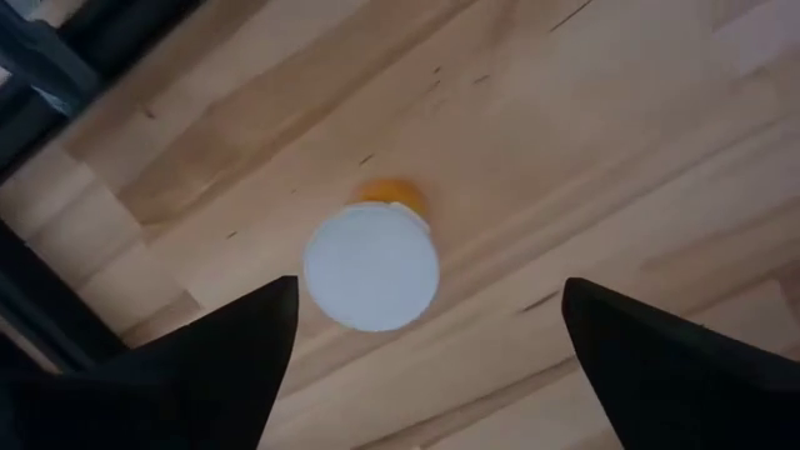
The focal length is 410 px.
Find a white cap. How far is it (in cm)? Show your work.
Pixel: (371, 265)
Edge pixels: (355, 202), (386, 330)
Size in pixels = √((386 − 355)² + (330 − 202)²) = 132 px
Physical size ≈ 4.5 cm
Distance = focal length × physical size / size in pixels = 410 × 4.5 / 132 = 14.0 cm
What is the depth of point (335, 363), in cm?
22.3
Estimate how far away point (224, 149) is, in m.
0.189
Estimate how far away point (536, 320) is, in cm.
20.8
